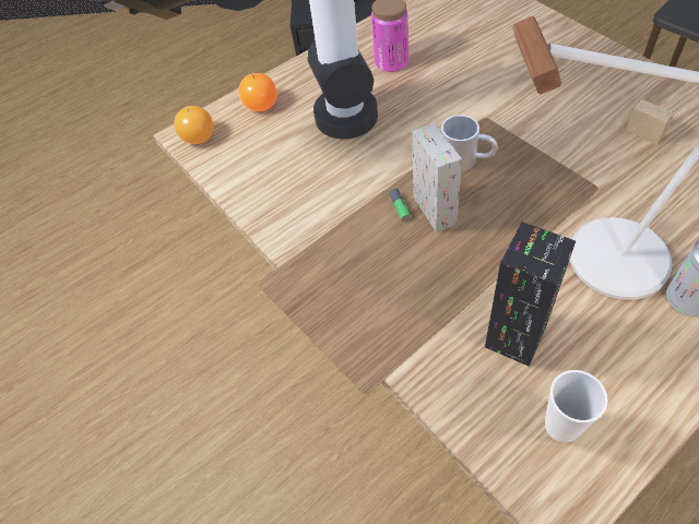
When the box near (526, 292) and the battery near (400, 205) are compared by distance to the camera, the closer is the box.
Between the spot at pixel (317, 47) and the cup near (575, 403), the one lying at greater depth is the spot at pixel (317, 47).
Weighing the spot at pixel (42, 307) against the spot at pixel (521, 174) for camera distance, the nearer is the spot at pixel (521, 174).
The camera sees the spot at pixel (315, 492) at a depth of 169 cm.
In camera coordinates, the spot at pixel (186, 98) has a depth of 274 cm.
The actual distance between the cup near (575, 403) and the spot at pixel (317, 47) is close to 72 cm.
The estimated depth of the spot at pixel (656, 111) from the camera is 106 cm.
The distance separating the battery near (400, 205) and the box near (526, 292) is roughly 36 cm.
